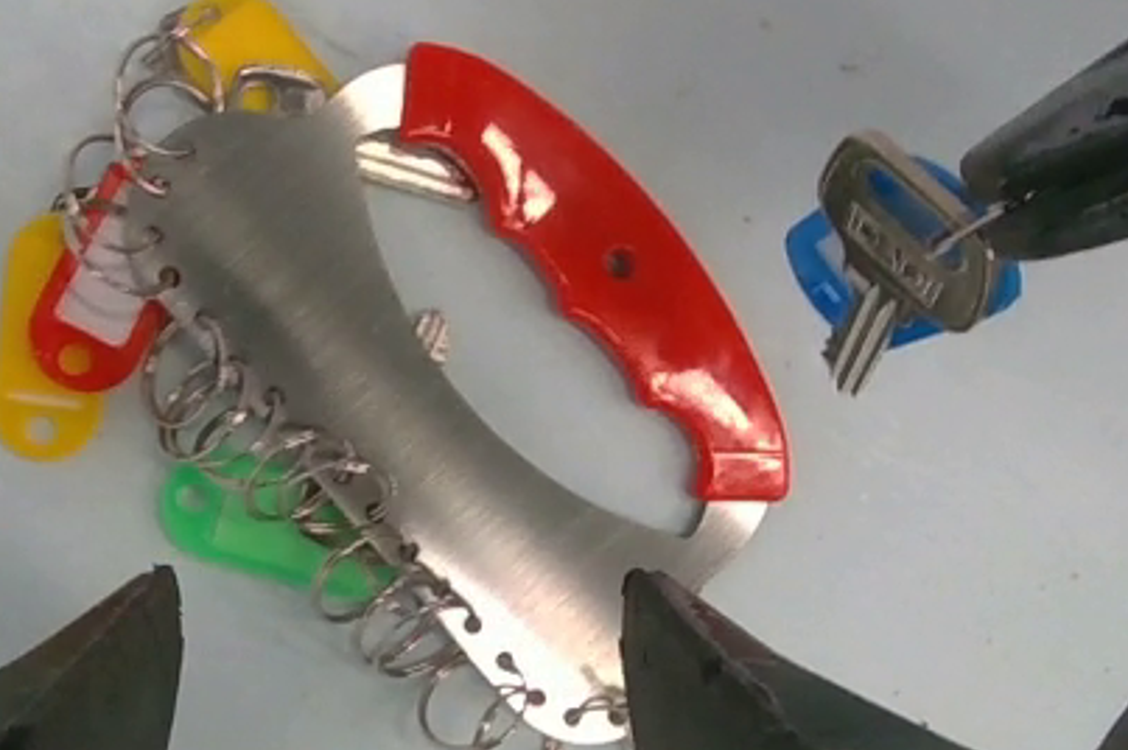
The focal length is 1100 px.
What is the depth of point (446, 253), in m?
0.227
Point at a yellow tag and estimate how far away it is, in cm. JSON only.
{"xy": [43, 421], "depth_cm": 21.9}
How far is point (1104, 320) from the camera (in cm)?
23.9
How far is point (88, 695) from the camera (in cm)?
10.7
